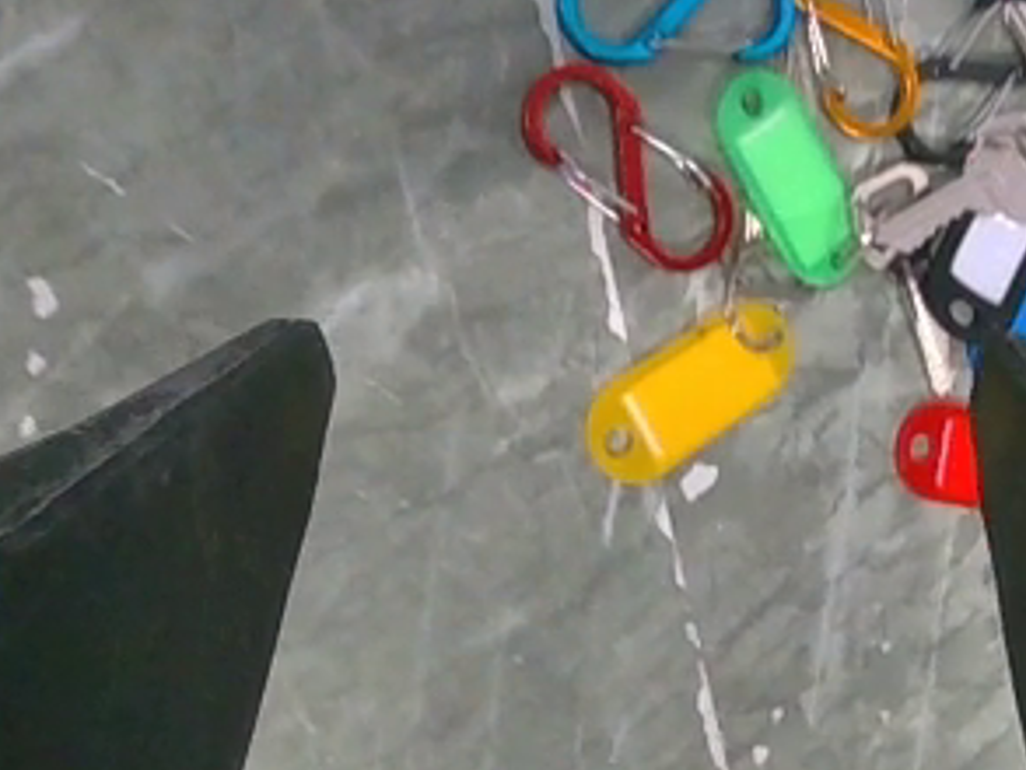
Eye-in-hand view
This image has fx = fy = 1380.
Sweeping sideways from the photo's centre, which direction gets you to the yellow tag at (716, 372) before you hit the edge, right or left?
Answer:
right
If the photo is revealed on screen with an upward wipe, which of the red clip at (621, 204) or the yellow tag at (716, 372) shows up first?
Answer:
the yellow tag
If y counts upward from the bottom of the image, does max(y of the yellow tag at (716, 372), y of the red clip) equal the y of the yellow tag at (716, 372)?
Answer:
no
